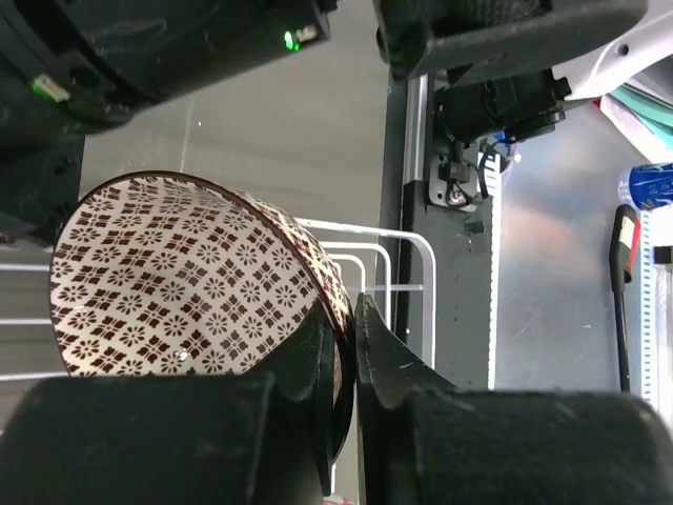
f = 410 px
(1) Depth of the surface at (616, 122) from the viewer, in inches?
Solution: 24.5 in
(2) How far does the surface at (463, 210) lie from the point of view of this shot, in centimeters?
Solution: 44.2 cm
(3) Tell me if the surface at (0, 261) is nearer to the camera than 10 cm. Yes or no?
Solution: no
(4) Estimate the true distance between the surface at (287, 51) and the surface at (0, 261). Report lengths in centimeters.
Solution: 24.3 cm
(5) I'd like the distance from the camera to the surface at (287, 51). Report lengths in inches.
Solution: 4.0 in
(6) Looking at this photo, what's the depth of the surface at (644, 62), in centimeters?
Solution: 27.5 cm
